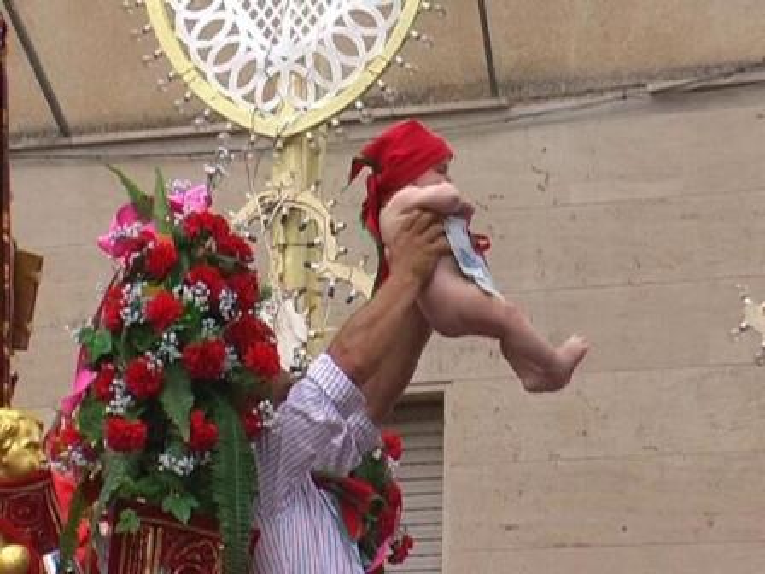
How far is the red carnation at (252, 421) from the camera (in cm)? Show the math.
Opposite edges: (252, 408), (252, 439)
Real size ≈ 5.7 cm
Apparent size = 439 - 408 = 31 px
Focal length ≈ 2890 px
Depth = focal length × real size / apparent size = 2890 × 5.7 / 31 = 531.4 cm
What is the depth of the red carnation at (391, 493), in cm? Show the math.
Opposite edges: (393, 480), (393, 508)
Real size ≈ 5.9 cm
Apparent size = 508 - 480 = 28 px
Depth = focal length × real size / apparent size = 2890 × 5.9 / 28 = 609.0 cm
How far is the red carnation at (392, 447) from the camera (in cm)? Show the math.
Opposite edges: (394, 431), (394, 460)
Real size ≈ 6.2 cm
Apparent size = 460 - 431 = 29 px
Depth = focal length × real size / apparent size = 2890 × 6.2 / 29 = 617.9 cm
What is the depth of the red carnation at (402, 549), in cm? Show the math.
Opposite edges: (408, 534), (391, 564)
Real size ≈ 7.4 cm
Apparent size = √((408 - 391)² + (564 - 534)²) = 34 px
Depth = focal length × real size / apparent size = 2890 × 7.4 / 34 = 629.0 cm
